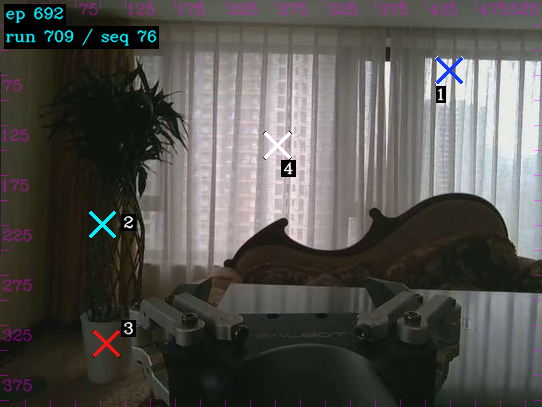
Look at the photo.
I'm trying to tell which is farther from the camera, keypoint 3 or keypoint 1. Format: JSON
{"result": "keypoint 1"}
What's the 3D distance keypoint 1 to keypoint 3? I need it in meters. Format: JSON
{"result_m": 2.98}
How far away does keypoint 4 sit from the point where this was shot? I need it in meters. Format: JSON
{"result_m": 2.55}
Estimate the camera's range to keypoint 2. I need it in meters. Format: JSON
{"result_m": 1.86}
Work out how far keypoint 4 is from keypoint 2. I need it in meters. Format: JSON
{"result_m": 1.34}
